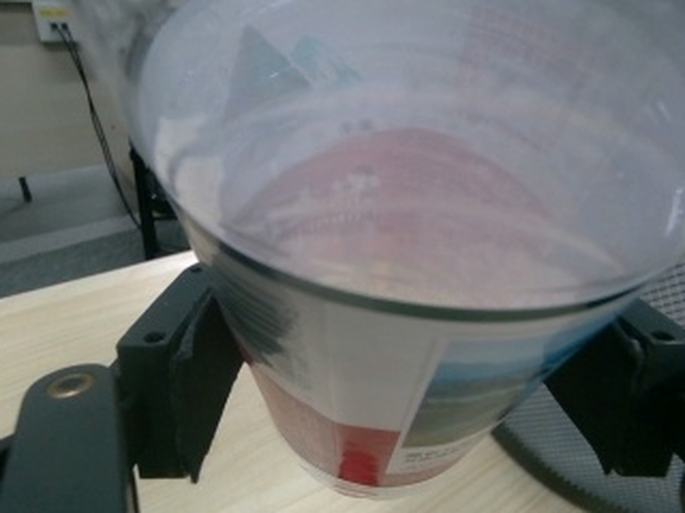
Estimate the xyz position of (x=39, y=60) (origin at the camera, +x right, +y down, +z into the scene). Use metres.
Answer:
(-0.768, -0.497, 1.165)

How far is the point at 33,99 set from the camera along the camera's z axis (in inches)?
47.44

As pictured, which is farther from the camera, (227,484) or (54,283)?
(54,283)

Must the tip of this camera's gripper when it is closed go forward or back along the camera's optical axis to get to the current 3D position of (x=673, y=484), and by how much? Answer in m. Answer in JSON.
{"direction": "forward", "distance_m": 0.118}

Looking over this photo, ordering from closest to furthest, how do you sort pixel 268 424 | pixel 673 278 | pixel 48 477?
pixel 48 477 → pixel 673 278 → pixel 268 424

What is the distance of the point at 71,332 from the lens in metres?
0.320

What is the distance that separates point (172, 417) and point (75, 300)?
32.7 cm

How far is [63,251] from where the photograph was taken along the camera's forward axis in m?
1.432

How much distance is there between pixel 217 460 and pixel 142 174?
0.883 meters

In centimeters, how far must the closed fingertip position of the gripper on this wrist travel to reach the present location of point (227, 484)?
19.1

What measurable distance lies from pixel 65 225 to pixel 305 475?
1.586 m

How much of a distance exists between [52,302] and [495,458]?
0.324m

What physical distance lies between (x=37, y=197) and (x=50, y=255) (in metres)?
0.378

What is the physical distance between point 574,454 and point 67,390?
0.262m

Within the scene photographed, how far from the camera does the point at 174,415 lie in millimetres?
69

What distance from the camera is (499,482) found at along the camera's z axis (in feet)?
0.878

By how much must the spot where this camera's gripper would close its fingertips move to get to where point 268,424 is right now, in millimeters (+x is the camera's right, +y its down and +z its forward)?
(-54, 94, 167)

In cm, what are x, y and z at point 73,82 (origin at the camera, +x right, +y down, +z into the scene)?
(-71.8, -46.6, 122.9)

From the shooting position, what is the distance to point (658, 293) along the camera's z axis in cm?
19.1

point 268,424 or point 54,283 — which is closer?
point 268,424

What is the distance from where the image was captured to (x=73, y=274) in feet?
4.433

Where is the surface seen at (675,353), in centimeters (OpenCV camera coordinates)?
(4.9, 1.4, 6.8)

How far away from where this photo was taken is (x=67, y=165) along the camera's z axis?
133.7 centimetres

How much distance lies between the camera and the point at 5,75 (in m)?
1.147

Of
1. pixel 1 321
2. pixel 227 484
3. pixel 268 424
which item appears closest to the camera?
pixel 227 484

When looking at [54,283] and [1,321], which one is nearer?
[1,321]

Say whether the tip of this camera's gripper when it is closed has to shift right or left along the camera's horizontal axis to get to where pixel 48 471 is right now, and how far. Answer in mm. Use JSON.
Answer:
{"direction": "left", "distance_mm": 41}
